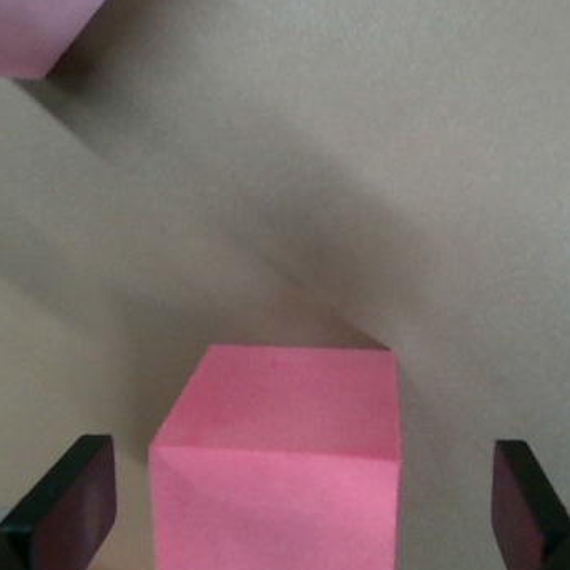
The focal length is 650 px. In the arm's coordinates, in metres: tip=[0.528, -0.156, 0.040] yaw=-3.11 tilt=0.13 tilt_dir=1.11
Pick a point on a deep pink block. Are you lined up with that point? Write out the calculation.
Deep pink block: pixel (283, 472)
Going straight down, the gripper lands at: (305, 473)
Error right in the picture: about -0.004 m
Error up in the picture: about 0.008 m
Picture right, in the arm's axes = (cos(yaw), sin(yaw)) = (cos(-3.11), sin(-3.11)) = (-1.000, -0.032)
Picture up, in the arm's axes = (-sin(yaw), cos(yaw)) = (0.032, -1.000)
Move = error right * picture right + error up * picture up = -0.004 * (-1.000, -0.032) + 0.008 * (0.032, -1.000) = (0.004, -0.008) m
Goal = tip + move = (0.528, -0.156) + (0.004, -0.008) = (0.532, -0.164) m
Length of the move = sqrt(0.004^2 + (-0.008)^2) = 0.009 m
Lined up (within 0.02 m)? 0.009 < 0.02, so yes
